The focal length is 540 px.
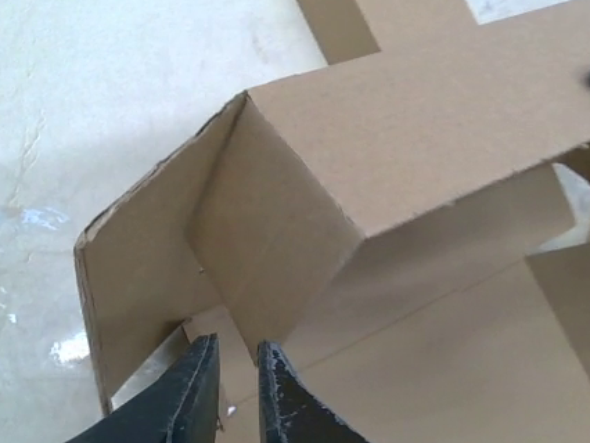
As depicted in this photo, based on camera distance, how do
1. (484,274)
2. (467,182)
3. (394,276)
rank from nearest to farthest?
(467,182) < (394,276) < (484,274)

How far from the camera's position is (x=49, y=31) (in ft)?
1.099

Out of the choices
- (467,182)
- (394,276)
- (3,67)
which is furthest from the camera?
(394,276)

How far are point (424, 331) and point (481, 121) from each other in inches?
8.98

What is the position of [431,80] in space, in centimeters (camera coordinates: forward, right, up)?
(17.0, 4.1, 4.3)

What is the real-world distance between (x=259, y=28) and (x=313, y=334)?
0.219 m

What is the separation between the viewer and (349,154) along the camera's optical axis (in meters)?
0.145

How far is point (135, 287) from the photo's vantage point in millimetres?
198

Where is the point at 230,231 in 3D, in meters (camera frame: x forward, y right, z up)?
(0.176, -0.021, -0.004)

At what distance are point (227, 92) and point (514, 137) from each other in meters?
0.243

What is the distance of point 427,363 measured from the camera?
1.165 feet

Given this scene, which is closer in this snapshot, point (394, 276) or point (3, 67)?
point (3, 67)

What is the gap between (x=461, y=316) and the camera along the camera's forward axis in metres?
0.378

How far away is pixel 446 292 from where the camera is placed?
14.92 inches

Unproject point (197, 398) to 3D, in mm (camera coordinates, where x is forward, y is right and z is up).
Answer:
(98, -18, -33)

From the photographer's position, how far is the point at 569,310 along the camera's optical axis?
0.403m

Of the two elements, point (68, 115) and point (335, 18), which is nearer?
point (68, 115)

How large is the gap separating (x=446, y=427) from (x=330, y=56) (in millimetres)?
269

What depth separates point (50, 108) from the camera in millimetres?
320

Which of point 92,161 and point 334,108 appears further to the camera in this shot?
point 92,161

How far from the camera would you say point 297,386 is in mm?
105

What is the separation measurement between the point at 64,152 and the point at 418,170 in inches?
9.42

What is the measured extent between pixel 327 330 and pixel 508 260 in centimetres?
16.1
